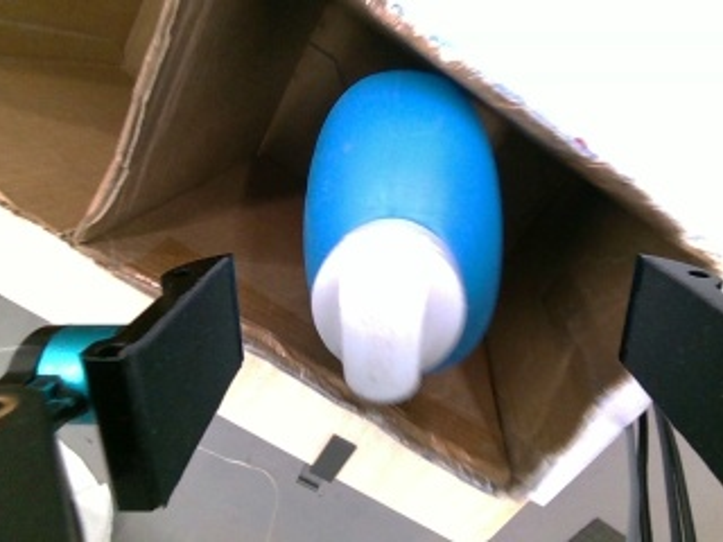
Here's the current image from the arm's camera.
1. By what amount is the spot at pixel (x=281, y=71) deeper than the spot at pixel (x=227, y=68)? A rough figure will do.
Looks like 8 cm.
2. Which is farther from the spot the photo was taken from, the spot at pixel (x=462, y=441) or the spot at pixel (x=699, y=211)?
It would be the spot at pixel (x=699, y=211).
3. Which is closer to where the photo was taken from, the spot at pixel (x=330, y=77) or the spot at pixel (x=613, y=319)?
Going with the spot at pixel (x=613, y=319).
